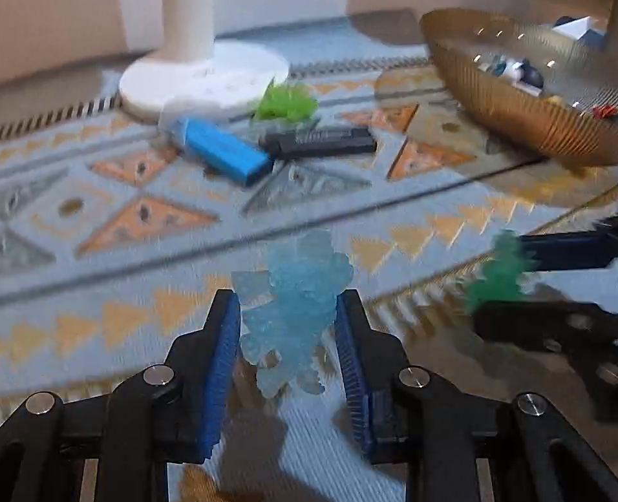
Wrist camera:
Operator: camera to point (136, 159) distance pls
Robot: I'd say 25.5 centimetres.
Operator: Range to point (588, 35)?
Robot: It's about 41.6 centimetres away.
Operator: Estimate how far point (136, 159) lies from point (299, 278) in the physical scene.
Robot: About 19.1 centimetres apart.
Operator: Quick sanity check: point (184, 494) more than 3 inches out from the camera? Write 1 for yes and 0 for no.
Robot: 1
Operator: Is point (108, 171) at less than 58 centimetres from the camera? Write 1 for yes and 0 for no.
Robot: 1
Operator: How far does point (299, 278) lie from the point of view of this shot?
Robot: Its depth is about 12.2 centimetres.
